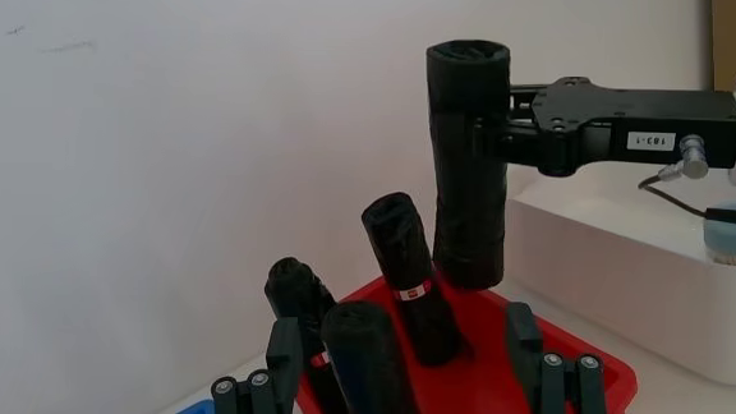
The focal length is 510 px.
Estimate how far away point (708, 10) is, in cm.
82.1
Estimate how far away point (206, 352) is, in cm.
50.3
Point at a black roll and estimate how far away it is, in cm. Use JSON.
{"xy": [392, 220], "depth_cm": 39.1}
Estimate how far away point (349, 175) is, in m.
0.552
